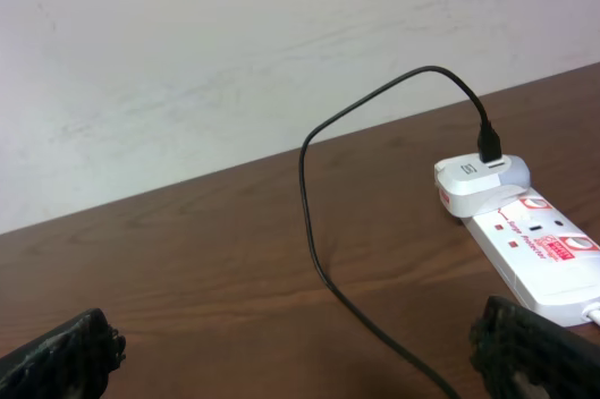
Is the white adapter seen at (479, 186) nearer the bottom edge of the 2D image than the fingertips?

no

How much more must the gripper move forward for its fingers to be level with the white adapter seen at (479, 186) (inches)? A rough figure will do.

8

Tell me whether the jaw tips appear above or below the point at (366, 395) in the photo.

above

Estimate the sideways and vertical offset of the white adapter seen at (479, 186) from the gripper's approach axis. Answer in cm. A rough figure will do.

16 to the right and 4 down

